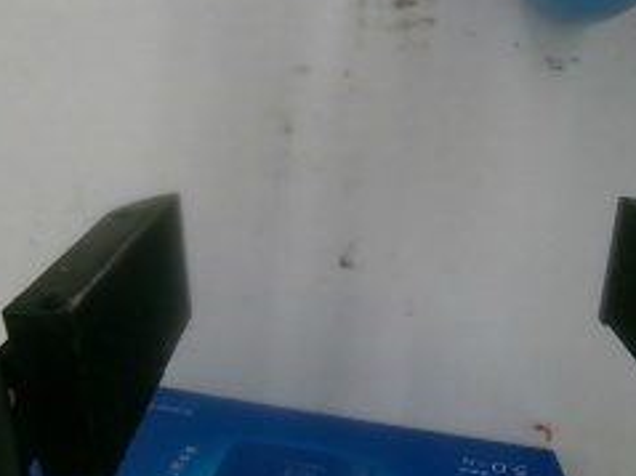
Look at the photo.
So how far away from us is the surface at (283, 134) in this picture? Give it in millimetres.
roughly 301mm

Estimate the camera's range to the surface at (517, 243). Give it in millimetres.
roughly 289mm

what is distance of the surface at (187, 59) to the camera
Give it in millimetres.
roughly 305mm

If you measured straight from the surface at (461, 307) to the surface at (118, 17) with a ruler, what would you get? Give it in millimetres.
roughly 239mm

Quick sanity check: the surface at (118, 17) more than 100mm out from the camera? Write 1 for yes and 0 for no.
1

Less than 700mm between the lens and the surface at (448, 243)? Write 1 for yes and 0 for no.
1

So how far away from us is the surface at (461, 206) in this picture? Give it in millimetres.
roughly 291mm

